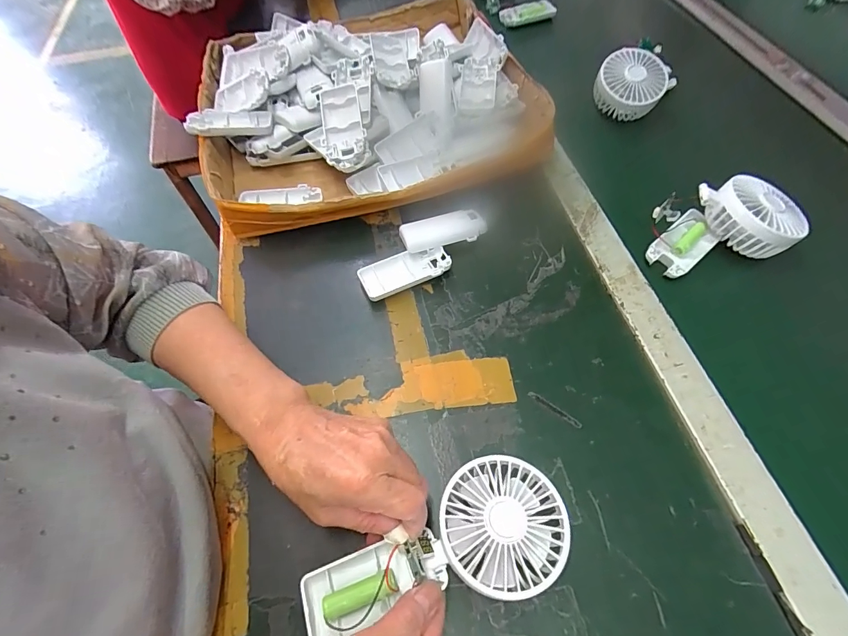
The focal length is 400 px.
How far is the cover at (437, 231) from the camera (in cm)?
45.1
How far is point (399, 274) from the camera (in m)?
0.420
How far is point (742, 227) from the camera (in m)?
0.397
